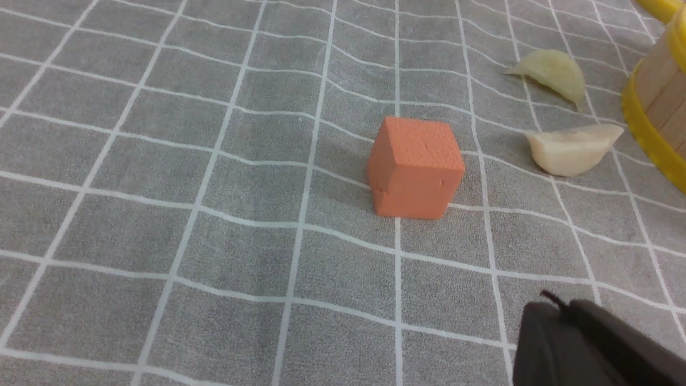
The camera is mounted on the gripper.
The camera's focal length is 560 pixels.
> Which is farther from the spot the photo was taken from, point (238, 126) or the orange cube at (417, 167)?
Point (238, 126)
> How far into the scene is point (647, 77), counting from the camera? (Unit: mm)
Approx. 394 millimetres
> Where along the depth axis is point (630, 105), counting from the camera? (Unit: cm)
Approx. 40.1 centimetres
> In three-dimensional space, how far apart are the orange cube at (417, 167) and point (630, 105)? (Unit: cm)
Approx. 23.2 centimetres
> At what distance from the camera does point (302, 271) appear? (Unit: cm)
Approx. 23.7 centimetres
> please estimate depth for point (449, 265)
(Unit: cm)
Approx. 26.2 centimetres
